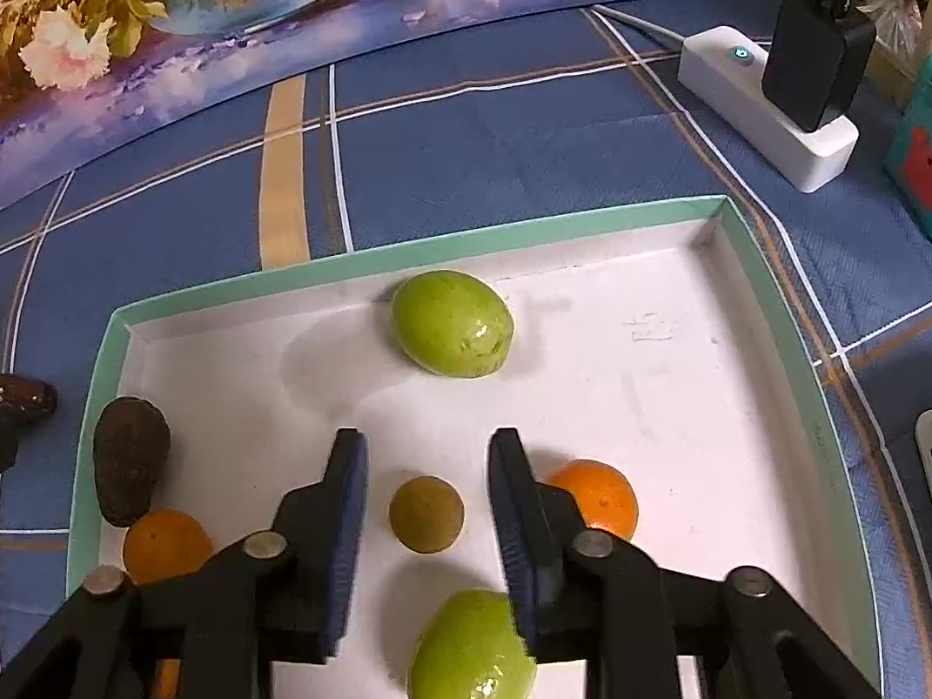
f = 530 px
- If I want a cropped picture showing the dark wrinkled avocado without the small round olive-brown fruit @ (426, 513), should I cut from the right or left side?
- right
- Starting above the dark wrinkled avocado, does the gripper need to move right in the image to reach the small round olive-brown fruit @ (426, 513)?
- yes
